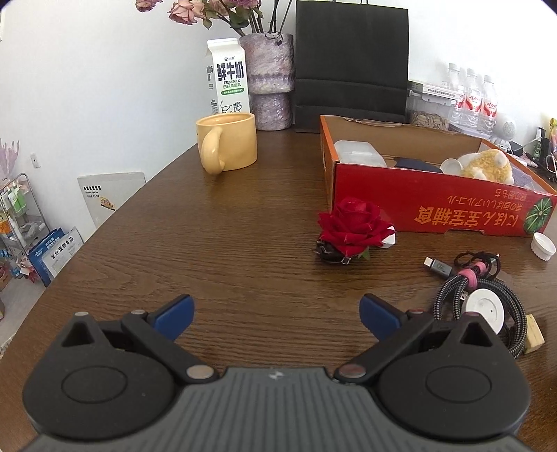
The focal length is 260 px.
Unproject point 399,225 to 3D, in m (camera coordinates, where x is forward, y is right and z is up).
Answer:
(0.240, 0.122, 0.007)

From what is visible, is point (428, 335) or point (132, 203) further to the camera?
point (132, 203)

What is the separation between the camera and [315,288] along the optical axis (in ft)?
0.64

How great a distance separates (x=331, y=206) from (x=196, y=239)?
13.6cm

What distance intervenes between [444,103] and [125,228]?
64.3cm

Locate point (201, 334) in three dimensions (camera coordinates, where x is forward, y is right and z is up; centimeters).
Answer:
(16.3, -5.2, -7.0)

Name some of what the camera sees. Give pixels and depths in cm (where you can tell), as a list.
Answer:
- small yellow block (534, 334)
- red cardboard box (435, 209): 22.2 cm
- white round plug (484, 306): 14.2 cm
- yellow mug (226, 146): 36.2 cm
- clear container (359, 153)
- white jar lid (543, 246)

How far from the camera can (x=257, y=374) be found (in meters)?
0.06

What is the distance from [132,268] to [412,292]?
0.813 ft

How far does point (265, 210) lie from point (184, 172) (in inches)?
7.64

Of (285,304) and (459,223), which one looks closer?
(285,304)

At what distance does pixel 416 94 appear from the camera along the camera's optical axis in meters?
0.45

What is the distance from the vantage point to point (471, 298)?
14.7 cm

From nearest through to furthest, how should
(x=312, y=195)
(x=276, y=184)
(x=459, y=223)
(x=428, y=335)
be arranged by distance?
(x=428, y=335) → (x=459, y=223) → (x=312, y=195) → (x=276, y=184)

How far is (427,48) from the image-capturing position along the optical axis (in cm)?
46.0

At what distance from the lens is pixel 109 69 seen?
614 millimetres

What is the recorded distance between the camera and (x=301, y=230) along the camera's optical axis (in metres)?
0.26

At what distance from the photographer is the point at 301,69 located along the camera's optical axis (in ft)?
1.60
